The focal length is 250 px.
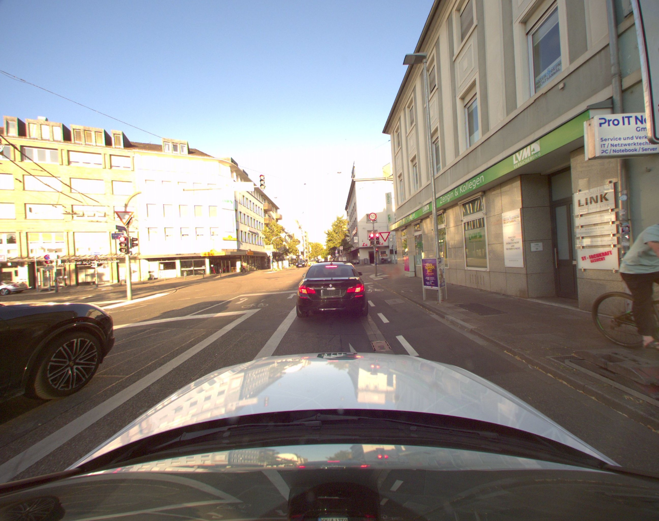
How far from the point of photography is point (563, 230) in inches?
245

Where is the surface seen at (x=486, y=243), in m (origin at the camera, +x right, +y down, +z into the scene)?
(5.01, -0.51, 8.09)

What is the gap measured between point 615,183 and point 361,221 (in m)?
43.1

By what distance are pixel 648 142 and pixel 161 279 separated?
38.6m

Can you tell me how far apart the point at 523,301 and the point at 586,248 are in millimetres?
1886

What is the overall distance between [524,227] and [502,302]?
209cm

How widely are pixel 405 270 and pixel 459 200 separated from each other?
23.9 feet

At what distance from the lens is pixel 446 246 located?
1075cm

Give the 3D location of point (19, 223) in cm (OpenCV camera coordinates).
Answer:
(-3445, -383, 2700)

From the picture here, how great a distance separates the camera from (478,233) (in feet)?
28.1

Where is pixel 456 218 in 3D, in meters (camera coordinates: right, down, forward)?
(4.93, -1.61, 9.91)

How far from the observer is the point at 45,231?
2781 cm

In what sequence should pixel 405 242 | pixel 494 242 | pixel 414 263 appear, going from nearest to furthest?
pixel 494 242 < pixel 414 263 < pixel 405 242

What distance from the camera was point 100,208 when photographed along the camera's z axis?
2997 cm

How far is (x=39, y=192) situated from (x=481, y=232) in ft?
141

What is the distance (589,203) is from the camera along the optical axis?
15.7 ft

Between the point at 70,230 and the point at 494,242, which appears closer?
the point at 494,242

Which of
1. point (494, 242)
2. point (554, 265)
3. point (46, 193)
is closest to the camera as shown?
point (554, 265)

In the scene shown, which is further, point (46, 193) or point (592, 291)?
point (46, 193)

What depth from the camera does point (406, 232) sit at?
16.6 metres

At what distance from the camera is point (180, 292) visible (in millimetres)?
14815

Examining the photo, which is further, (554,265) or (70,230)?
(70,230)

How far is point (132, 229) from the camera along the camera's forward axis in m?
31.1
